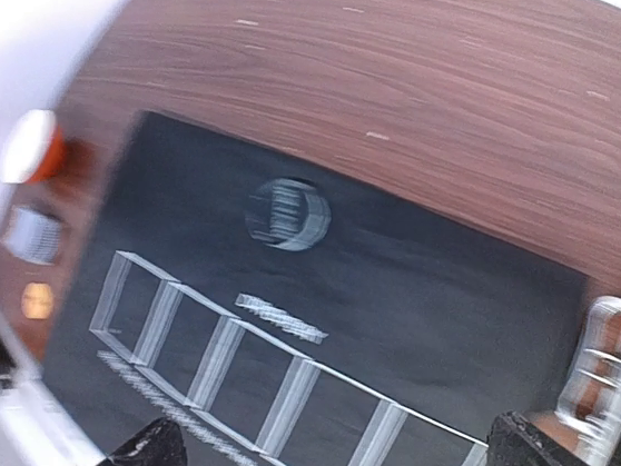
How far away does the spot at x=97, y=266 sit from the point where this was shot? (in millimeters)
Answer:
383 mm
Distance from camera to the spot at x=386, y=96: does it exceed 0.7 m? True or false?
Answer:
false
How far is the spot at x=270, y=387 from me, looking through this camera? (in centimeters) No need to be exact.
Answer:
29 cm
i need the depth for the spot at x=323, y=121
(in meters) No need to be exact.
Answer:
0.35 m
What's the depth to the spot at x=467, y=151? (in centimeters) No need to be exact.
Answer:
30 cm
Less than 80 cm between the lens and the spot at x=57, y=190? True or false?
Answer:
true
